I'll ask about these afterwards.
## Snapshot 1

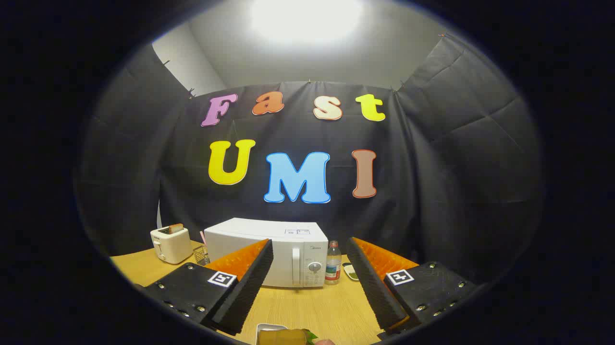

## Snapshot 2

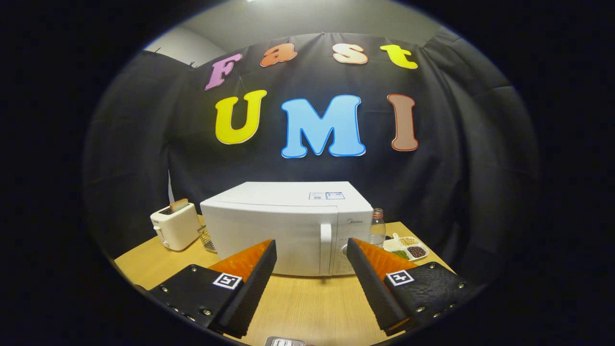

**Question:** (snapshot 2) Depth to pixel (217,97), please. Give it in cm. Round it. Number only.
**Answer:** 67

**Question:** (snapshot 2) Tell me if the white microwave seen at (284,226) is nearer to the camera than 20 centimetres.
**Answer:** no

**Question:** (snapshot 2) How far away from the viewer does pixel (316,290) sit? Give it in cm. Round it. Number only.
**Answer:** 28

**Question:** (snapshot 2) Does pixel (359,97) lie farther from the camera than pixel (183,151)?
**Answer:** no

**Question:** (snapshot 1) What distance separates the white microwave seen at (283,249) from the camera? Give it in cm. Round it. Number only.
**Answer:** 40

